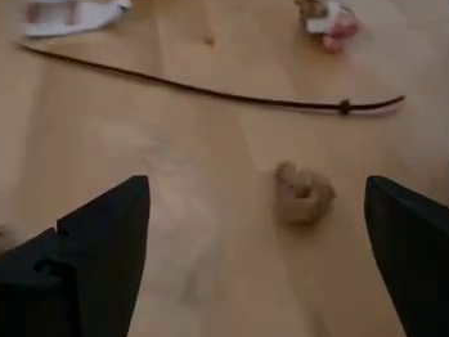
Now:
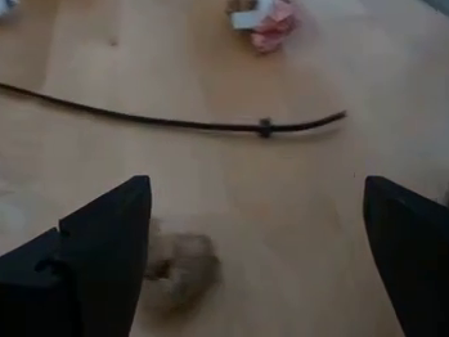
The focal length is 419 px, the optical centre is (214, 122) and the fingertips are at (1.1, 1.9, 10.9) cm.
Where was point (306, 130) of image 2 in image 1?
[376, 109]
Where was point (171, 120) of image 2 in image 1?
[273, 100]
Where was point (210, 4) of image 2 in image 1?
[278, 11]
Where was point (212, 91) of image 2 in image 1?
[297, 80]
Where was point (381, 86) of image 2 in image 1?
[427, 78]
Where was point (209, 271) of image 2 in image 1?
[328, 201]
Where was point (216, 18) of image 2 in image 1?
[290, 23]
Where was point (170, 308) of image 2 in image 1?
[304, 220]
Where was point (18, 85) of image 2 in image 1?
[145, 73]
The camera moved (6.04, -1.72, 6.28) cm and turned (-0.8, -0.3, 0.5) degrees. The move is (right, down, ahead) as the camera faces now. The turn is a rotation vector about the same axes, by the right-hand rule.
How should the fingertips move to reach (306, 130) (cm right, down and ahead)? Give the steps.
Same point in image 1: (376, 109)
Lens distortion: small
Without the rotation = (376, 109) rotated by (0.8, 0.3, -0.5) degrees = (378, 102)
Disparity in x = 378 - 306 = 72 px
Pixels from centre = 378 - 214 = 164 px
Depth = (focal length · move right - pixels from centre · move ahead) / disparity = (419 · 6.04 - 164 · 6.28) / 72 = (2530.76 - 1029.92) / 72 = 1500.84 / 72 = 20.8 cm
Right of the camera = (x - centre x) · depth / focal length = (306 - 214) · 20.8 / 419 = 4.6 cm
Down from the camera = (y - centre y) · depth / focal length = (130 - 122) · 20.8 / 419 = 0.4 cm
From the fingertips = (right, down, depth) - fingertips = (4.6, 0.4, 20.8) - (1.1, 1.9, 10.9) = (3.5, -1.5, 9.9) cm
Between the fingers? no
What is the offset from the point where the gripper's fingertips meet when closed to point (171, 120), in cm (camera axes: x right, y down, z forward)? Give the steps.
Same point in image 1: (273, 100)
Lens distortion: small
Without the rotation = (273, 100) rotated by (0.8, 0.3, -0.5) degrees = (275, 94)
Disparity in x = 275 - 171 = 104 px
Pixels from centre = 275 - 214 = 61 px
Depth = (focal length · move right - pixels from centre · move ahead) / disparity = (419 · 6.04 - 61 · 6.28) / 104 = (2530.76 - 383.08) / 104 = 2147.68 / 104 = 20.7 cm
Right of the camera = (x - centre x) · depth / focal length = (171 - 214) · 20.7 / 419 = -2.1 cm
Down from the camera = (y - centre y) · depth / focal length = (120 - 122) · 20.7 / 419 = -0.1 cm
From the fingertips = (right, down, depth) - fingertips = (-2.1, -0.1, 20.7) - (1.1, 1.9, 10.9) = (-3.2, -2.0, 9.8) cm
Between the fingers? no
